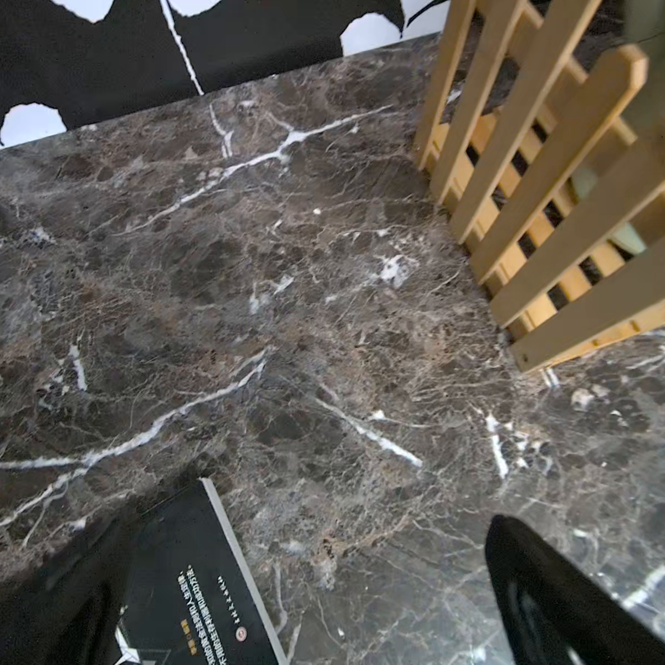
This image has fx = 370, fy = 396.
**Question:** Left or right of the gripper: the black book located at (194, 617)? Format: JSON
**Answer:** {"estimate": "left"}

**Question:** Quick one: in the hand's frame, is the black book up or down from the tool line, and how far, in centimetres? Format: JSON Use signs: + is down.
**Answer:** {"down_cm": 15.9}

**Question:** Please estimate how far the black book lies ahead of the gripper tips along its pointing axis. (in centimetres) Format: JSON
**Answer:** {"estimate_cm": 6.1}

